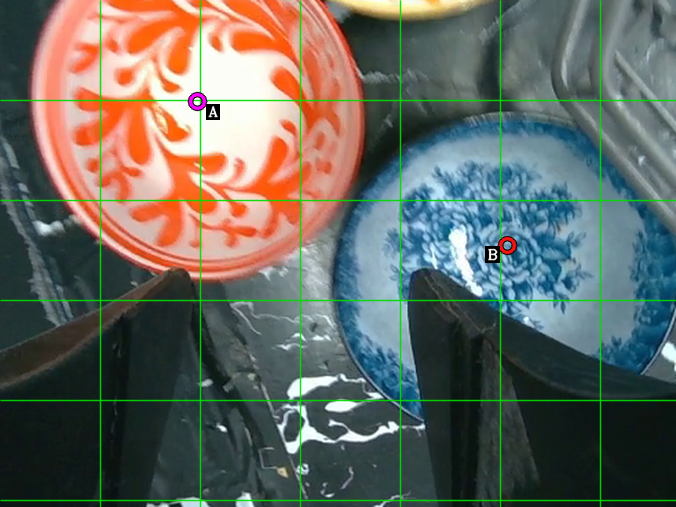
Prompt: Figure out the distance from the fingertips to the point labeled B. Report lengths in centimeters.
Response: 11.4

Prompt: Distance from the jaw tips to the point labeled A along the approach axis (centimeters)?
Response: 9.9

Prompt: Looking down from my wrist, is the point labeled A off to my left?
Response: Yes

